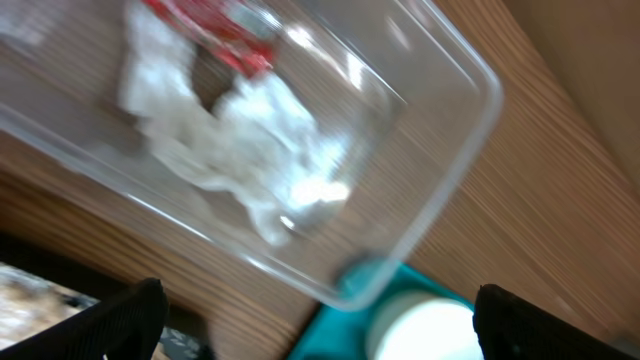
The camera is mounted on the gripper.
the small red wrapper at (212, 35) distance from the crumpled white napkin at (235, 135) (inches) = 3.0
depth order the point at (503, 260) vs the crumpled white napkin at (235, 135) - farther = point at (503, 260)
Euclidean distance the point at (172, 75) to the point at (193, 274) (inches) = 6.4
deeper object, the point at (530, 57) vs the small red wrapper at (212, 35) = point at (530, 57)
farther target (the point at (543, 303), the point at (193, 274)) = point at (543, 303)
sensor-to-point at (515, 274) distance (inches) = 15.1
direct distance the point at (503, 260)–the point at (515, 274) (inches) = 1.1
